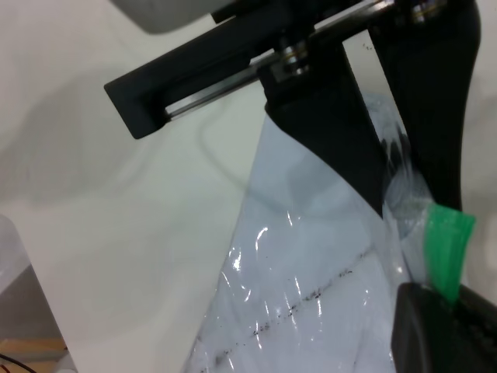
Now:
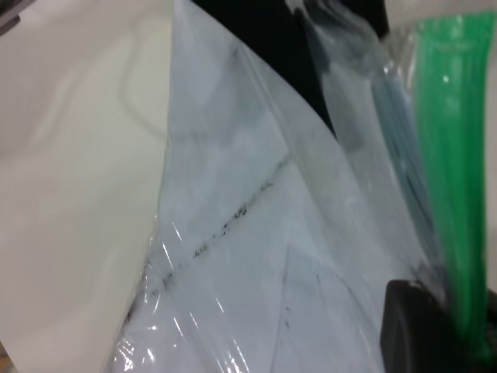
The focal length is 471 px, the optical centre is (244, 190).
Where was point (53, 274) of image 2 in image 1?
[121, 289]
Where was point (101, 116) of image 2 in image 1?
[181, 145]
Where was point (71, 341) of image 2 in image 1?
[132, 356]
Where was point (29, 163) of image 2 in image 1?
[109, 182]
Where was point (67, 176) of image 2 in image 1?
[144, 197]
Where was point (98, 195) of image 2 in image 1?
[171, 218]
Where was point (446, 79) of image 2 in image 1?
out of view
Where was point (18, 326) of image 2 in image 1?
[82, 335]
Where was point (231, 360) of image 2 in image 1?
out of view
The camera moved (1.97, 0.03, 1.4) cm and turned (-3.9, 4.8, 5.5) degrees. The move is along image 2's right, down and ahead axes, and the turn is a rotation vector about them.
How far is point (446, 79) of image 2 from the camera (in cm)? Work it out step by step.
Match in image 1: out of view, so can't triangulate
Depth by eye ≈ 24.8 cm
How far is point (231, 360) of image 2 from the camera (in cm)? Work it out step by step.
Match in image 1: out of view, so can't triangulate
Depth by eye ≈ 27.8 cm
